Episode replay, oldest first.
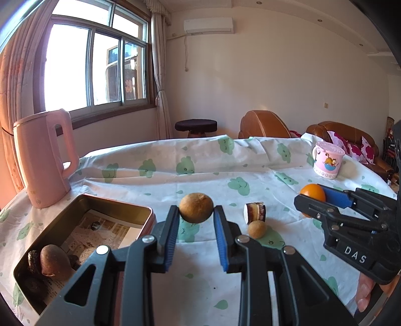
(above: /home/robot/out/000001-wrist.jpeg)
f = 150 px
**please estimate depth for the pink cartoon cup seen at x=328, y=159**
0.297m.

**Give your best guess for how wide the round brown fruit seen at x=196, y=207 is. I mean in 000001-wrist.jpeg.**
0.026m.

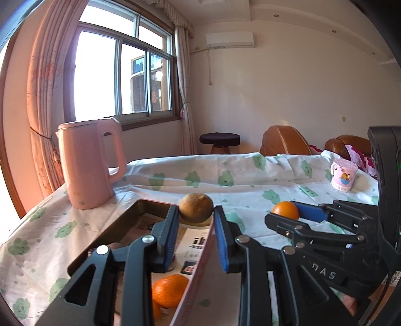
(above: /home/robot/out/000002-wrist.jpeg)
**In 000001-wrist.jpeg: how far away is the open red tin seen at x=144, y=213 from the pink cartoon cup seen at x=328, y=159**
0.444m.

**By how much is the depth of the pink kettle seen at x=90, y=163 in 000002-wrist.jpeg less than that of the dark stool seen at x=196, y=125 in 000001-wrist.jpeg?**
1.623m.

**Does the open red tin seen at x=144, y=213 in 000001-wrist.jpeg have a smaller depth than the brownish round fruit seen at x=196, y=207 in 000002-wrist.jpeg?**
No.

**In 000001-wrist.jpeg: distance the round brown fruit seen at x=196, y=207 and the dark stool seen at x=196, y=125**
1.917m.

